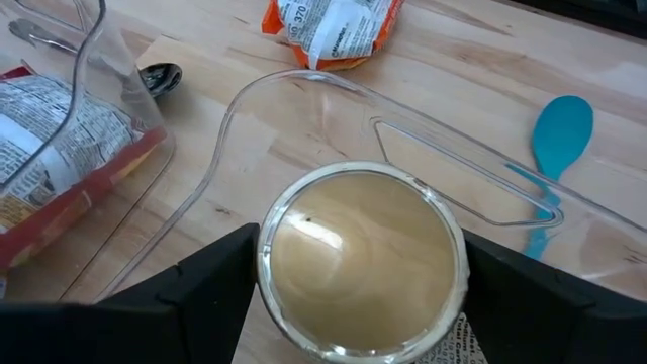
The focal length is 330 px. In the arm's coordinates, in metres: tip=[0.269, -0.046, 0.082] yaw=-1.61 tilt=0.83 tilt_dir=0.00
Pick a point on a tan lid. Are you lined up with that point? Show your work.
Tan lid: pixel (360, 252)
Going straight down, the gripper lands at: (356, 239)
Gap right in the image ~ -0.001 m
Gap up in the image ~ -0.010 m
Image right, in the arm's axes = (cos(yaw), sin(yaw)) = (cos(-1.61), sin(-1.61)) = (-0.039, -0.999)
Image up, in the arm's axes = (-sin(yaw), cos(yaw)) = (0.999, -0.039)
Move = gap right * image right + gap up * image up = -0.001 * (-0.039, -0.999) + (-0.010) * (0.999, -0.039) = (-0.010, 0.001) m
New position = tip + move = (0.269, -0.046) + (-0.010, 0.001) = (0.259, -0.045) m
Distance to move = sqrt((-0.010)**2 + 0.001**2) = 0.010 m
Lined up (within 0.02 m)? 0.010 < 0.02, so yes
